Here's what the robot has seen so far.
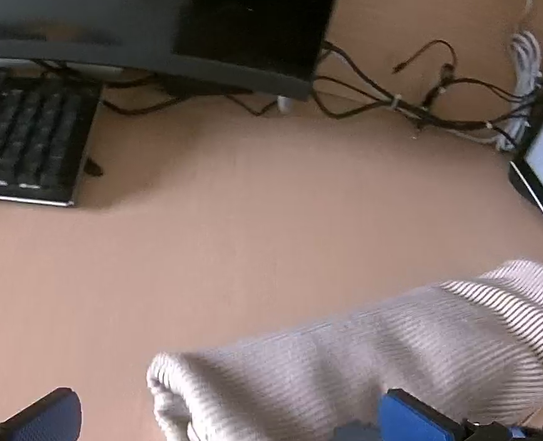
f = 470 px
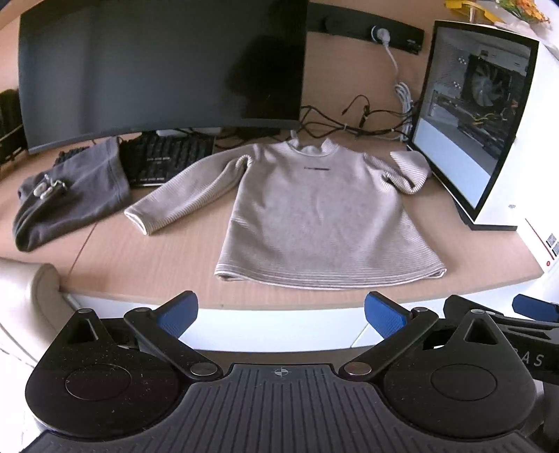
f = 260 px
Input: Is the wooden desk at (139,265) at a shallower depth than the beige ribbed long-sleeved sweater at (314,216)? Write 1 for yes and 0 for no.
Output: 1
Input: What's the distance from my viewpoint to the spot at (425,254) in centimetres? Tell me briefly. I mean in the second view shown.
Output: 36.0 cm from the camera.
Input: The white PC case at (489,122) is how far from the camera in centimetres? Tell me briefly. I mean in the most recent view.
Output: 36.2 cm from the camera.
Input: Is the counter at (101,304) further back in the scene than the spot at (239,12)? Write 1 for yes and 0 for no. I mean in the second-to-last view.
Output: 0
